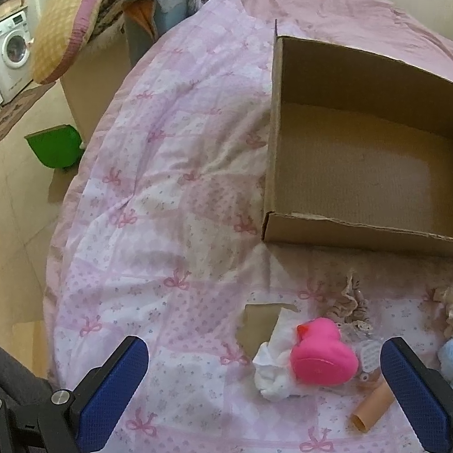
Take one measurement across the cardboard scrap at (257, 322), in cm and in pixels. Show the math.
True span ~ 4.6 cm
Edge pixels: (238, 343), (276, 302)
Span in pixels = sqrt((276 - 238)**2 + (343 - 302)**2) = 56 px
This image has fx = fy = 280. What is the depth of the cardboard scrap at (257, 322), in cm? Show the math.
Distance from the camera = focal length * true span / span in pixels = 280 * 4.6 / 56 = 23.0 cm
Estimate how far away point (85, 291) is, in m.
0.195
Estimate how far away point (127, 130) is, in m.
0.294
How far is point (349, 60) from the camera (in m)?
0.218
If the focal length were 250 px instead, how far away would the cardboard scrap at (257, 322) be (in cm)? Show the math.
Distance from the camera = focal length * true span / span in pixels = 250 * 4.6 / 56 = 20.5 cm
